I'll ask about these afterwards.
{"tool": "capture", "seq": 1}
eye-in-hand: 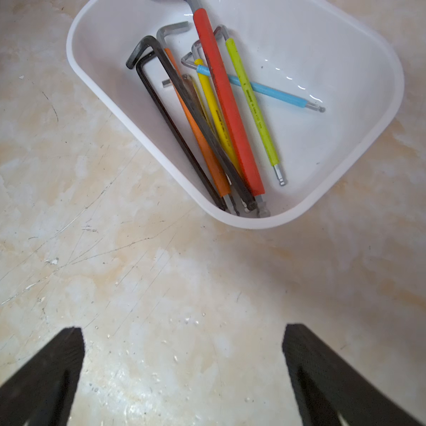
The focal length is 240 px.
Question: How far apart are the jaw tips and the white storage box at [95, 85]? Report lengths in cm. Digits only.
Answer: 19.2

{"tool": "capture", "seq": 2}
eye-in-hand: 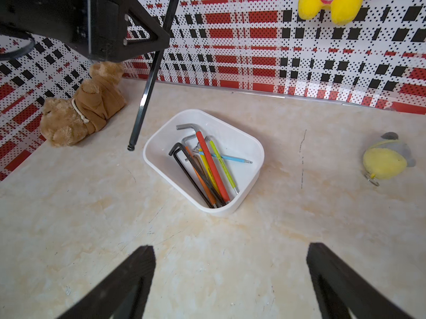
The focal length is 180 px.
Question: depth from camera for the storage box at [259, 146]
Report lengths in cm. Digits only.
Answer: 36.2

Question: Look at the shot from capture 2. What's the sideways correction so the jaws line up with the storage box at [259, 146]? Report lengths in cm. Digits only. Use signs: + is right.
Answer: 6.2

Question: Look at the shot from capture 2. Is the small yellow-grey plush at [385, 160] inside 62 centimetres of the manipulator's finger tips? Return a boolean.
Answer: True

